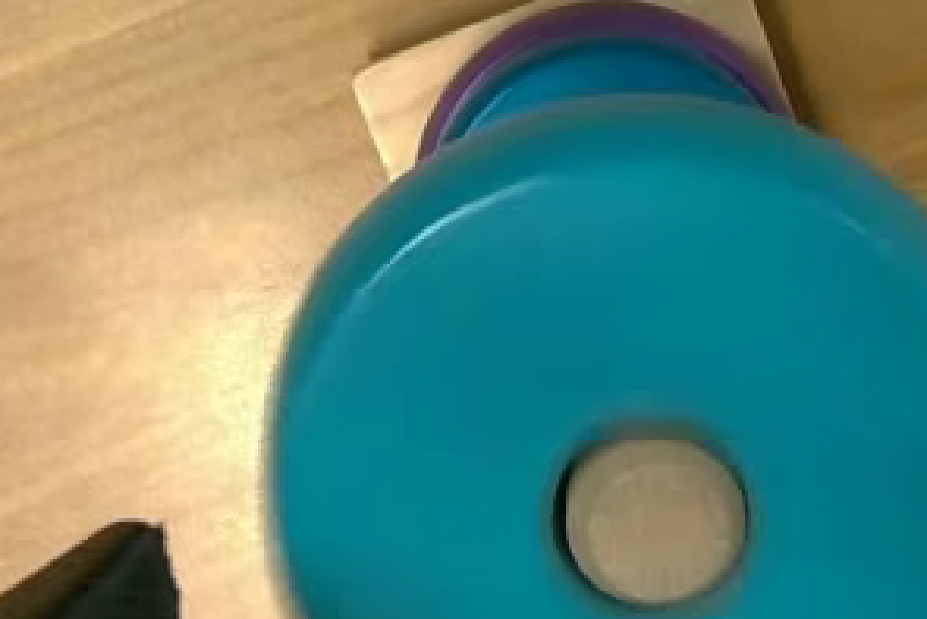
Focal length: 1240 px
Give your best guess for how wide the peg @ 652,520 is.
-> 1.4 cm
